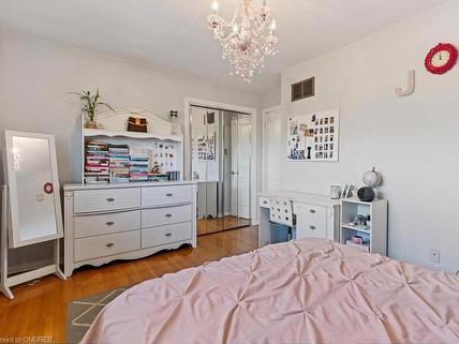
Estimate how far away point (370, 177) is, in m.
2.531
